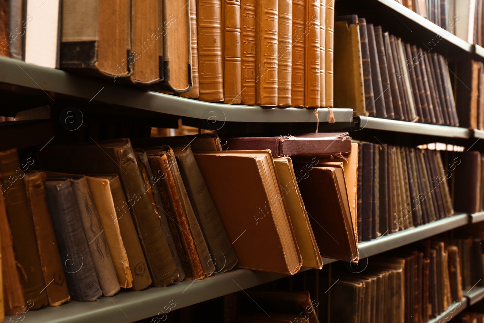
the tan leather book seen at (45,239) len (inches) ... 8.7
